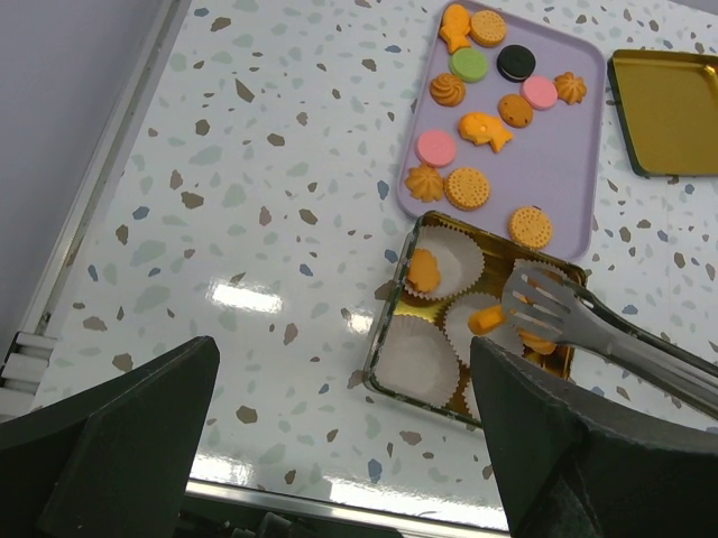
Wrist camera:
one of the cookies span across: 49 mm.
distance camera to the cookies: 464 mm.
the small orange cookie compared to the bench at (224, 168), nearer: The small orange cookie.
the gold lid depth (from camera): 555 mm.
